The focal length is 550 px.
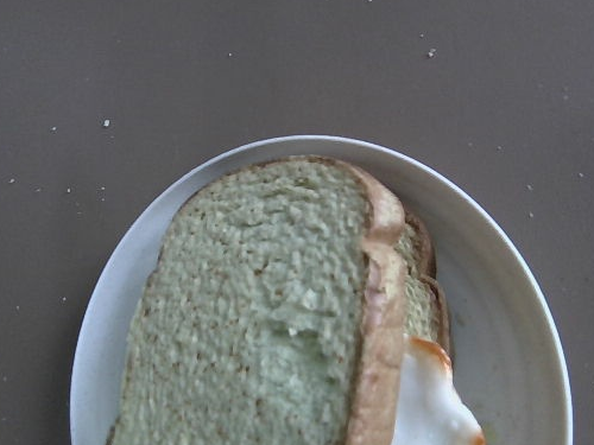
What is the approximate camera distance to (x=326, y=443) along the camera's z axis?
156 millimetres

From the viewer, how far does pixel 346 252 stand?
7.00 inches

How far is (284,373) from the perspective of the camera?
16.9cm

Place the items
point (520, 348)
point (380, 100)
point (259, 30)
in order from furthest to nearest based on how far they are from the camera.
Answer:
point (259, 30) > point (380, 100) > point (520, 348)

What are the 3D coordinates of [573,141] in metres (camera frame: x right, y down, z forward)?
(0.105, -0.031, 0.211)

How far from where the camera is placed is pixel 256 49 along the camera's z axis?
0.276 m

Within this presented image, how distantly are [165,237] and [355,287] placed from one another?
87 millimetres

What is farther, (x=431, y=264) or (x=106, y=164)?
(x=106, y=164)

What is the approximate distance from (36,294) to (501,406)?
0.782 feet

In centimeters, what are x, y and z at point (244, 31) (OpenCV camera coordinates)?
(-2.7, -9.8, 28.1)

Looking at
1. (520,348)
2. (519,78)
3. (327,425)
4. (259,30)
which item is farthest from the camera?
(259,30)

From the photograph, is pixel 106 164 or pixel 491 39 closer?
pixel 491 39

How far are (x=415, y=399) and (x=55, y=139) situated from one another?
9.94 inches

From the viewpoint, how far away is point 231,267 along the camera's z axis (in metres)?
0.196

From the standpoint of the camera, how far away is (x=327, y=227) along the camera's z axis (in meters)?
0.186

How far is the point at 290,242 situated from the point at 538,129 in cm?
10.9

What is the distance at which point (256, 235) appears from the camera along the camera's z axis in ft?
0.649

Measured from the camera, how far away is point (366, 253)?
0.174 meters

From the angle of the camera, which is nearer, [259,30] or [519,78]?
[519,78]

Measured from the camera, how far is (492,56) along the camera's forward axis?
230 mm

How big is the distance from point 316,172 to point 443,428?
0.304 feet

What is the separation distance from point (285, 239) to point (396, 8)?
0.424 feet

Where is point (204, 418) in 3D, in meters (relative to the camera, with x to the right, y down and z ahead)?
(-0.030, 0.063, 0.176)
